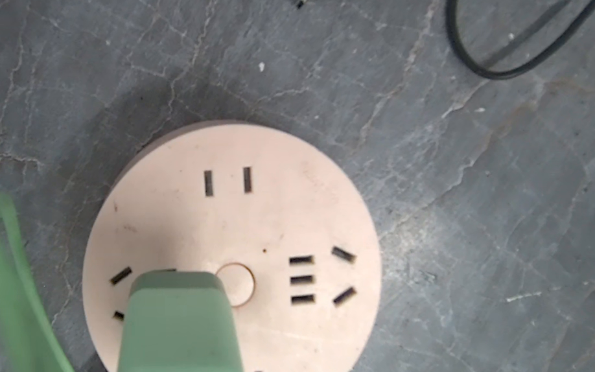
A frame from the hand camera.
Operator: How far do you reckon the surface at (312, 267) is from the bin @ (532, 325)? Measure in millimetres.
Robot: I can't tell, because I don't see any bin.
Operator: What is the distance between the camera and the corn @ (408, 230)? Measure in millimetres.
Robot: This photo doesn't show any corn.
Operator: Which is farther from the spot the photo was taken from, the round pink socket @ (292, 234) or the surface at (425, 209)?
Robot: My answer is the surface at (425, 209).
Operator: what depth is the surface at (201, 259) at
Measure in millimetres.
Robot: It's 140 mm away.
Operator: Compute the depth of the surface at (575, 222) in camera coordinates. Measure in millimetres.
Robot: 216 mm.
